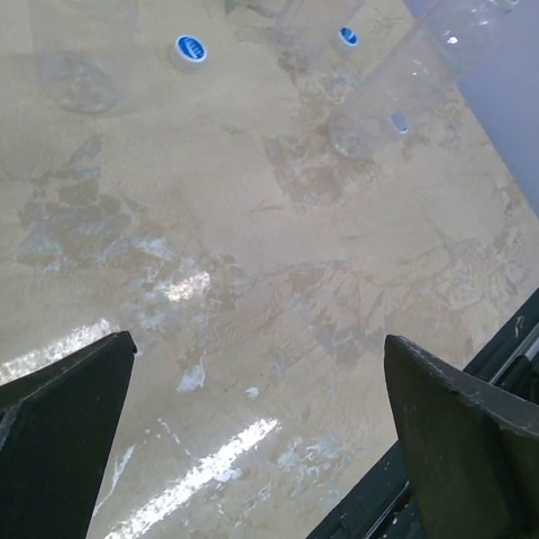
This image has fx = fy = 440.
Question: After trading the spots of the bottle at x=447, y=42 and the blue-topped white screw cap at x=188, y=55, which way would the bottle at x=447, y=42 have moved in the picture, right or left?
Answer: Left

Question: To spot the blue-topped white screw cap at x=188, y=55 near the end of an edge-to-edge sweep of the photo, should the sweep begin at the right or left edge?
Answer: Right

